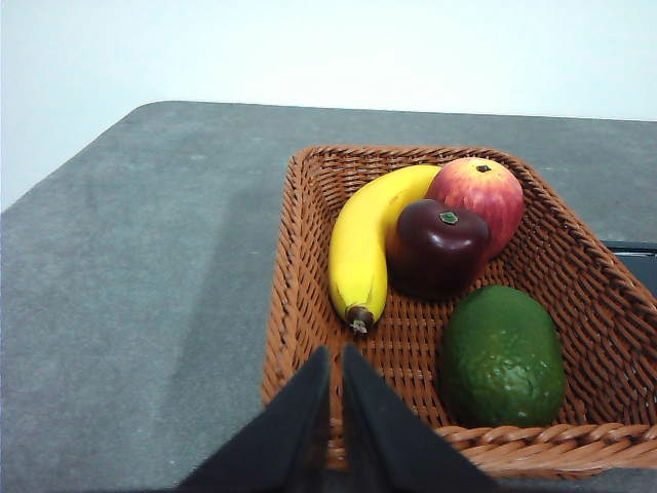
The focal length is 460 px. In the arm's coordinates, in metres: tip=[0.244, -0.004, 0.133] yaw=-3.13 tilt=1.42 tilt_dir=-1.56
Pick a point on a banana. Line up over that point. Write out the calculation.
Banana: at (363, 248)
Spot straight below the gripper: below the image
Error right in the image ≈ 0.018 m
Error up in the image ≈ 0.159 m
Image right, in the arm's axes = (cos(yaw), sin(yaw)) = (cos(-3.13), sin(-3.13)) = (-1.000, -0.012)
Image up, in the arm's axes = (-sin(yaw), cos(yaw)) = (0.012, -1.000)
Move = error right × image right + error up × image up = 0.018 × (-1.000, -0.012) + 0.159 × (0.012, -1.000) = (-0.016, -0.159) m
New position = tip + move = (0.244, -0.004) + (-0.016, -0.159) = (0.228, -0.163) m
Distance to move = √((-0.016)² + (-0.159)²) = 0.160 m
Lined up before the move (within 0.02 m)? 0.160 ≥ 0.02, so no
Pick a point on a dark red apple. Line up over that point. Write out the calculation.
Dark red apple: at (438, 248)
Spot straight below the gripper: below the image
Error right in the image ≈ 0.061 m
Error up in the image ≈ 0.144 m
Image right, in the arm's axes = (cos(yaw), sin(yaw)) = (cos(-3.13), sin(-3.13)) = (-1.000, -0.012)
Image up, in the arm's axes = (-sin(yaw), cos(yaw)) = (0.012, -1.000)
Move = error right × image right + error up × image up = 0.061 × (-1.000, -0.012) + 0.144 × (0.012, -1.000) = (-0.059, -0.145) m
New position = tip + move = (0.244, -0.004) + (-0.059, -0.145) = (0.185, -0.149) m
Distance to move = √((-0.059)² + (-0.145)²) = 0.157 m
Lined up before the move (within 0.02 m)? 0.157 ≥ 0.02, so no
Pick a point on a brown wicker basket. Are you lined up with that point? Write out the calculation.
Brown wicker basket: at (297, 308)
Spot straight below the gripper: below the image
Error right in the image ≈ -0.019 m
Error up in the image ≈ 0.090 m
Image right, in the arm's axes = (cos(yaw), sin(yaw)) = (cos(-3.13), sin(-3.13)) = (-1.000, -0.012)
Image up, in the arm's axes = (-sin(yaw), cos(yaw)) = (0.012, -1.000)
Move = error right × image right + error up × image up = -0.019 × (-1.000, -0.012) + 0.090 × (0.012, -1.000) = (0.020, -0.090) m
New position = tip + move = (0.244, -0.004) + (0.020, -0.090) = (0.264, -0.094) m
Distance to move = √(0.020² + (-0.090)²) = 0.092 m
Lined up (within 0.02 m)? 0.092 ≥ 0.02, so no
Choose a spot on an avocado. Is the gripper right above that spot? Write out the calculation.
Avocado: at (501, 355)
Spot straight below the gripper: below the image
Error right in the image ≈ 0.074 m
Error up in the image ≈ 0.066 m
Image right, in the arm's axes = (cos(yaw), sin(yaw)) = (cos(-3.13), sin(-3.13)) = (-1.000, -0.012)
Image up, in the arm's axes = (-sin(yaw), cos(yaw)) = (0.012, -1.000)
Move = error right × image right + error up × image up = 0.074 × (-1.000, -0.012) + 0.066 × (0.012, -1.000) = (-0.073, -0.067) m
New position = tip + move = (0.244, -0.004) + (-0.073, -0.067) = (0.171, -0.071) m
Distance to move = √((-0.073)² + (-0.067)²) = 0.099 m
Lined up (within 0.02 m)? 0.099 ≥ 0.02, so no
